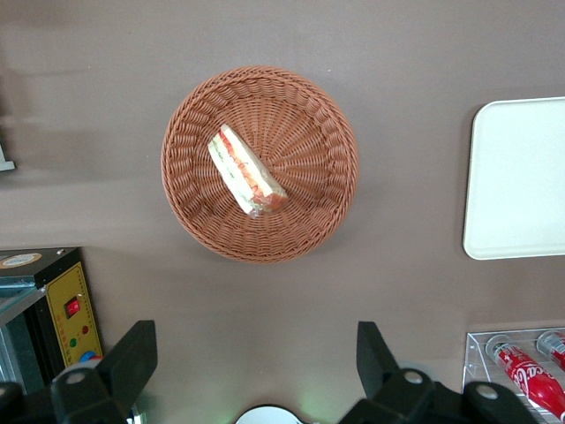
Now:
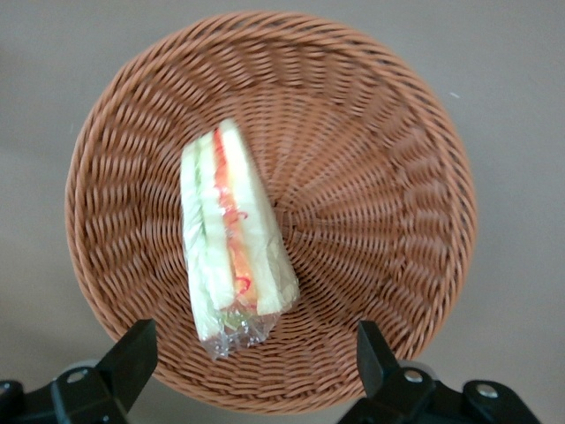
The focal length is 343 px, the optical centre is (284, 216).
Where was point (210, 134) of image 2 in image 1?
[218, 134]
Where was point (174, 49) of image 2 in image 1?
[190, 103]
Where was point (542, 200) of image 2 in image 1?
[393, 106]
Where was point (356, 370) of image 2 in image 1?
[326, 222]
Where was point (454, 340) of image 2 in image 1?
[378, 195]
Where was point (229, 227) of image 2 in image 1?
[242, 169]
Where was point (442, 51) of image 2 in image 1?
[314, 51]
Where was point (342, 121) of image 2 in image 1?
[278, 105]
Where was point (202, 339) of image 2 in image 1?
[247, 213]
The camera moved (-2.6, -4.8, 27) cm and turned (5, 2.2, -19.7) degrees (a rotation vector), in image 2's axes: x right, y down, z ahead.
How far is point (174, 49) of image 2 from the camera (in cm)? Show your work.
Match in image 1: (190, 103)
Lens distortion: small
Without the rotation = (190, 103) rotated by (-5, -2.2, 19.7) degrees = (217, 107)
Disparity in y = 107 - 49 = 58 px
Pixels from centre = 107 - 216 = -109 px
Depth = (focal length × move down - pixels from centre × move ahead) / disparity = (343 × (-4.8) - (-109) × 27) / 58 = (-1646.4 - (-2943)) / 58 = 1296.6 / 58 = 22.4 cm
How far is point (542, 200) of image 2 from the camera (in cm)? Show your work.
Match in image 1: (393, 106)
Lens distortion: small
Without the rotation = (393, 106) rotated by (-5, -2.2, 19.7) degrees = (402, 178)
Disparity in x = 402 - 542 = -140 px
Pixels from centre = 402 - 284 = 118 px
Depth = (focal length × move right - pixels from centre × move ahead) / disparity = (343 × (-2.6) - 118 × 27) / (-140) = (-891.8 - 3186) / (-140) = -4077.8 / (-140) = 29.1 cm
